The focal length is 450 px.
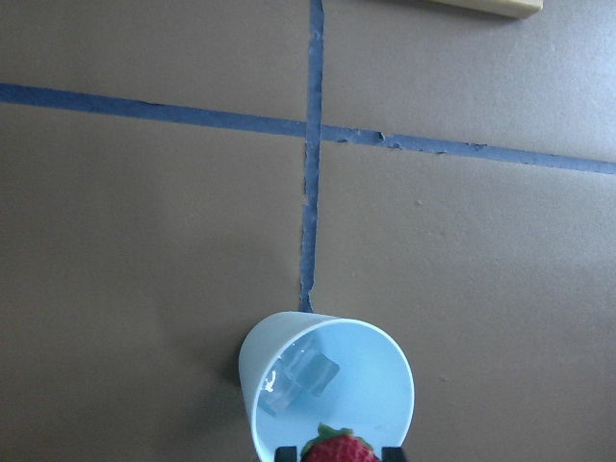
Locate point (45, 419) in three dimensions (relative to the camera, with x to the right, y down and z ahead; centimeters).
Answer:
(-13.6, 9.6, 23.0)

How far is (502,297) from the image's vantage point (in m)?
0.33

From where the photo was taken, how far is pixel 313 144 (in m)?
0.28

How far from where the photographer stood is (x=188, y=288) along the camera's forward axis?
0.838 ft

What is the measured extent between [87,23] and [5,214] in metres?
0.11

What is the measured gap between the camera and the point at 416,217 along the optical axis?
0.31 m

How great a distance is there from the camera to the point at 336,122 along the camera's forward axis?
11.32 inches

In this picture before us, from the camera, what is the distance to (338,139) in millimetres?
288

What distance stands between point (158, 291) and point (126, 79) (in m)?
0.12

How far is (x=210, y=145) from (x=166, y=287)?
0.278 ft

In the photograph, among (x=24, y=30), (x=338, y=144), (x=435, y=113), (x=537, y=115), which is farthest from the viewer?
(x=537, y=115)

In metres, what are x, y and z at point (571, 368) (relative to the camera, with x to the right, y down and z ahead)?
(0.210, 0.108, 0.357)

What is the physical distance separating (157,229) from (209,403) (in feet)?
0.34

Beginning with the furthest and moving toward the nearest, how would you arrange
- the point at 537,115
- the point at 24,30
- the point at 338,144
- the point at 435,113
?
1. the point at 537,115
2. the point at 435,113
3. the point at 338,144
4. the point at 24,30

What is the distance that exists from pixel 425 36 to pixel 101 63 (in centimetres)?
21.1

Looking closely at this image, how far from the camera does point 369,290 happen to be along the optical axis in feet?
0.97

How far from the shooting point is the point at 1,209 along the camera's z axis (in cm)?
22.4

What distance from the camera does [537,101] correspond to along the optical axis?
34.6cm

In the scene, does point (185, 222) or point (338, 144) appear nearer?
point (185, 222)

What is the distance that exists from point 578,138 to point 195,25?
30.5cm

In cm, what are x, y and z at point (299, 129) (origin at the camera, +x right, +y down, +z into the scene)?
(-0.5, -6.5, 27.9)

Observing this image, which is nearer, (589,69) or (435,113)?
(435,113)

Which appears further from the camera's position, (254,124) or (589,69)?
(589,69)
